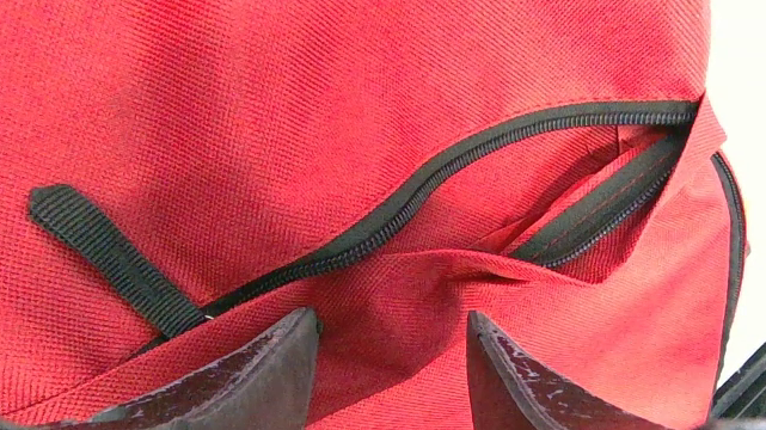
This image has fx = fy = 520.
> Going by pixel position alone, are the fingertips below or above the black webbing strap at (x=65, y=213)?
Below.
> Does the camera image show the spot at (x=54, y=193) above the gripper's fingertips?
Yes.
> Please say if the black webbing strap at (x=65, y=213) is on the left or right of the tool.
Left.
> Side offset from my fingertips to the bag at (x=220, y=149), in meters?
Left: 0.041 m.
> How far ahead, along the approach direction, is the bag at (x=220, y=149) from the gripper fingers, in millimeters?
20 mm.
